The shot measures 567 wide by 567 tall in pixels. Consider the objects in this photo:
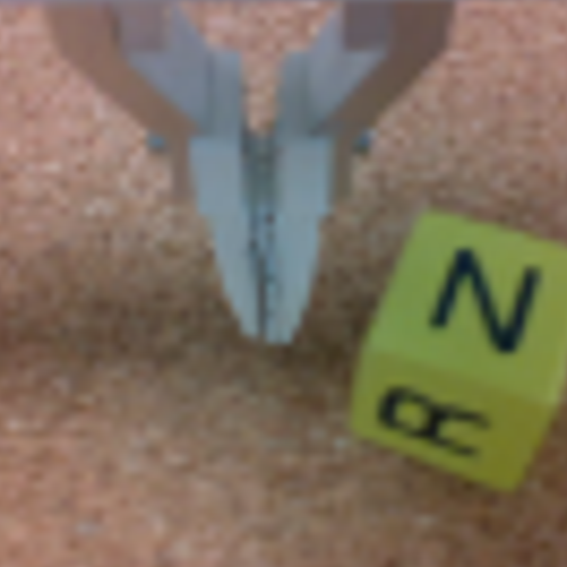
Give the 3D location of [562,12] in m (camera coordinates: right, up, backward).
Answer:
(0.082, 0.080, -0.269)

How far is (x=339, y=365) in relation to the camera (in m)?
0.19

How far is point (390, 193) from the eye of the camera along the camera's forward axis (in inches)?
8.84

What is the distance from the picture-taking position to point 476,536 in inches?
6.71

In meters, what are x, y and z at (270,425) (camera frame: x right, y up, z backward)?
(-0.003, -0.029, -0.185)

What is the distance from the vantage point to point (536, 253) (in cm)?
16.8

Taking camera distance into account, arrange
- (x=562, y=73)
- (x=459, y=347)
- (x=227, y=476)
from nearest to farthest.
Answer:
1. (x=459, y=347)
2. (x=227, y=476)
3. (x=562, y=73)

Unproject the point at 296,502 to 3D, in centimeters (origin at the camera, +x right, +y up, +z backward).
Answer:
(0.2, -4.3, -17.5)

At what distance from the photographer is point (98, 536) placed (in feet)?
0.56

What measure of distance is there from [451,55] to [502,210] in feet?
0.19

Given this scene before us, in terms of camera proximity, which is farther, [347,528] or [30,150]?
[30,150]

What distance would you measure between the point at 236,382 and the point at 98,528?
4.1 cm

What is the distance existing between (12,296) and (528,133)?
0.14 meters

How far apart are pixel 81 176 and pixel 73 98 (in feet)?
0.10

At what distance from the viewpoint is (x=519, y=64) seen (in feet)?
0.84

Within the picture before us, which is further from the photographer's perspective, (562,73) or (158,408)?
(562,73)

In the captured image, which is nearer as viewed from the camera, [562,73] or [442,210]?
[442,210]

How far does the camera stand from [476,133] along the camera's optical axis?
0.780 feet

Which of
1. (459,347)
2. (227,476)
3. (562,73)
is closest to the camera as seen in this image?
(459,347)

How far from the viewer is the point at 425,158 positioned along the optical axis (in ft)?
0.76

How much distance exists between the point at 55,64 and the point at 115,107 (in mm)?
26

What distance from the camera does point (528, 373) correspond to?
15.2cm
